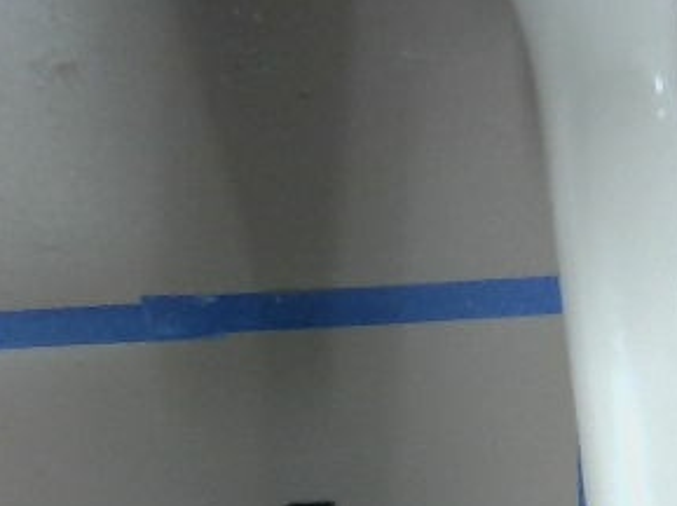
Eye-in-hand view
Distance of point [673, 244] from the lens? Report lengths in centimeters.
16.2 centimeters
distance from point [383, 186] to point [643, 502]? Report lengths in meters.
0.095 meters
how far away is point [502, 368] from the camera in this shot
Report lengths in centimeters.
25.1 centimeters
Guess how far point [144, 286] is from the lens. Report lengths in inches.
9.9 inches
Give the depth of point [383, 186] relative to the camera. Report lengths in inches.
9.2 inches
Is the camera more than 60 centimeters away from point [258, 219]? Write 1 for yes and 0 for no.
0
